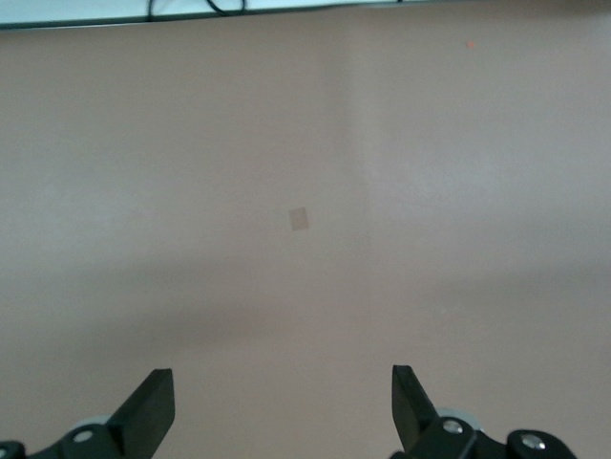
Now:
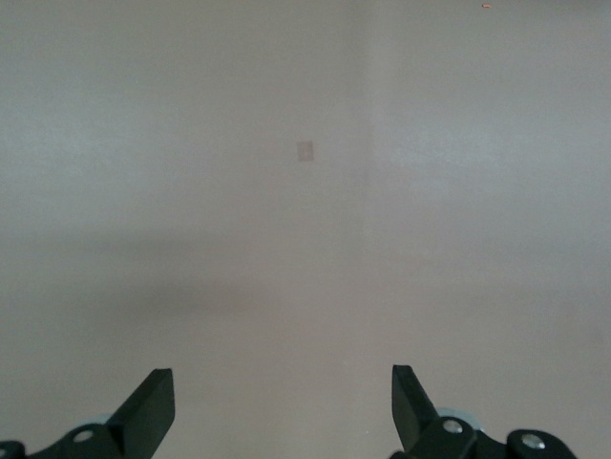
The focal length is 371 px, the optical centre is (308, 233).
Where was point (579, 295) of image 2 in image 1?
out of view
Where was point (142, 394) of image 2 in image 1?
on the gripper
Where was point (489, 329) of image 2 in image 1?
[525, 384]
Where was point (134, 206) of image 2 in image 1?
[122, 300]
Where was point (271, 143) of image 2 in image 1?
[261, 216]
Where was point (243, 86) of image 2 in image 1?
[225, 160]
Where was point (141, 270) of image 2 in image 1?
[137, 368]
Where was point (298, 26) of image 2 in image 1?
[275, 90]
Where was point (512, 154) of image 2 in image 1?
[520, 193]
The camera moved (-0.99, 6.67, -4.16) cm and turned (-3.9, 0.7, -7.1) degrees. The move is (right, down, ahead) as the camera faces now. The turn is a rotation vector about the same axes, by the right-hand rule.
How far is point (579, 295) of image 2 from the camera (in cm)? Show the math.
Same point in image 1: out of view, so can't triangulate
Depth by eye ≈ 60.3 cm
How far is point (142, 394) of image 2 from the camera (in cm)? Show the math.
Same point in image 1: it moves with the camera, so can't triangulate
Depth by eye ≈ 12.6 cm
